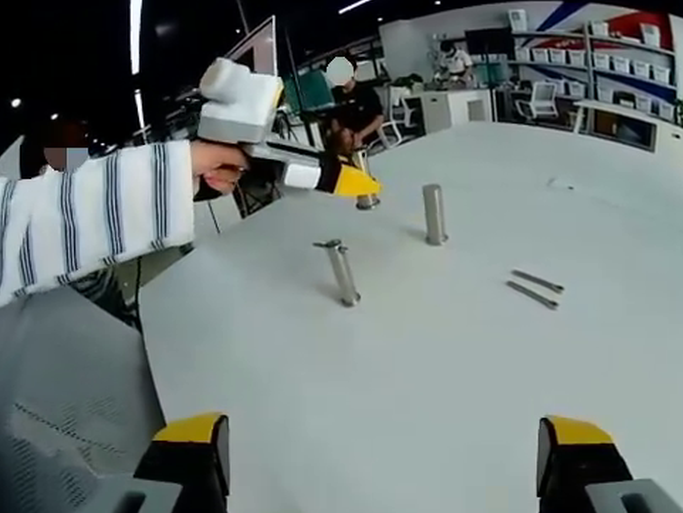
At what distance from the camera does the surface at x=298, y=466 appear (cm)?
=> About 15.0 cm.
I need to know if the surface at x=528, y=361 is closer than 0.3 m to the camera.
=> Yes.
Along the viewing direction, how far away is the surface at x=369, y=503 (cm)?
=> About 12.1 cm.
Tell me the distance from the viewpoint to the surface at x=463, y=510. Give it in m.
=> About 0.103 m.
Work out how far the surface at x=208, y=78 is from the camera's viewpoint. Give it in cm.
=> About 20.4 cm.
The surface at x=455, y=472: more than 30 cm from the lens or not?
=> No.
